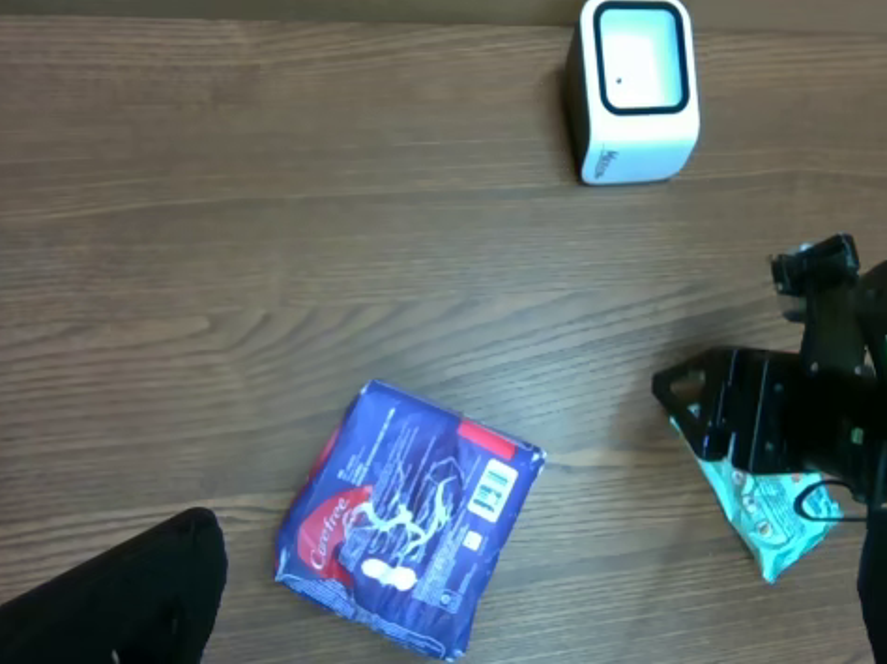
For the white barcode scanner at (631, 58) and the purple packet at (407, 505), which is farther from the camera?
the white barcode scanner
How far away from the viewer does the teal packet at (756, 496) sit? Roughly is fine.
0.42 m
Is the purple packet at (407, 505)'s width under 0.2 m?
yes
